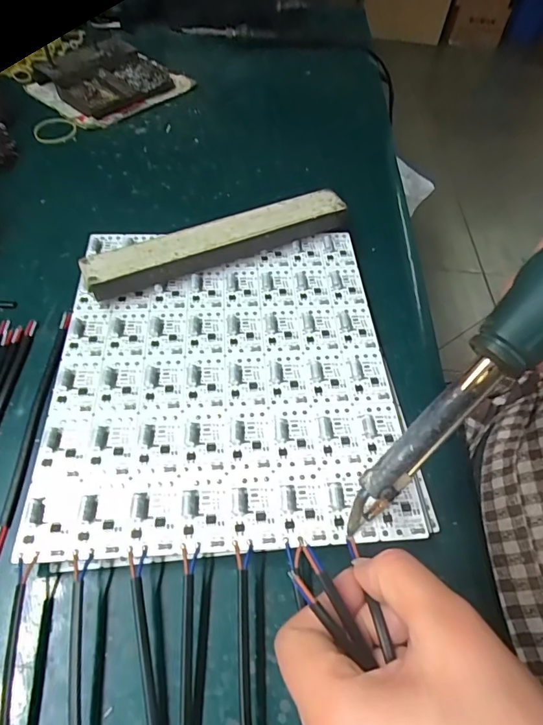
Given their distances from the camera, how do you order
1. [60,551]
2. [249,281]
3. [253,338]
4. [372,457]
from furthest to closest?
[249,281] → [253,338] → [372,457] → [60,551]

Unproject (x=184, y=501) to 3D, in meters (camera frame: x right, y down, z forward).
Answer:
(-0.045, 0.071, 0.234)

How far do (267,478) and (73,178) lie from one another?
34.9 centimetres

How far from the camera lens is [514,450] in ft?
1.012

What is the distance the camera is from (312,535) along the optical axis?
23.3 cm

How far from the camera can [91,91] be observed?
1.653 feet

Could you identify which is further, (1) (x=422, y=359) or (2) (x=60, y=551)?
(1) (x=422, y=359)

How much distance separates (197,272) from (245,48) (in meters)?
0.455

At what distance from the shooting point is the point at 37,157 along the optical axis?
17.36 inches

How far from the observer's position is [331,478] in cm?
25.1

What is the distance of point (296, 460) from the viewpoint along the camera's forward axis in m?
0.257

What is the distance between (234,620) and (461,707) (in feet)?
0.366

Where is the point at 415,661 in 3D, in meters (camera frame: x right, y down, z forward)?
(0.051, 0.105, 0.160)

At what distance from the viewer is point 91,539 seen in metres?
0.225

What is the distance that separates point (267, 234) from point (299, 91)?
0.360 meters

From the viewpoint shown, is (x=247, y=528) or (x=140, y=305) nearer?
(x=247, y=528)

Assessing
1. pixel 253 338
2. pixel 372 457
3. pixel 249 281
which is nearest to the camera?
pixel 372 457

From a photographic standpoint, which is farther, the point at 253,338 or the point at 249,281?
the point at 249,281

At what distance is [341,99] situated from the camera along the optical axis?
2.033ft

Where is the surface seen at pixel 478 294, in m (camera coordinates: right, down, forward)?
(0.618, -0.202, 1.360)

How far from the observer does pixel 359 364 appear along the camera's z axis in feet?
0.972

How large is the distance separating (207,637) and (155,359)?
0.159 m

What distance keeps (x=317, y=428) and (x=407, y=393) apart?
0.240 feet
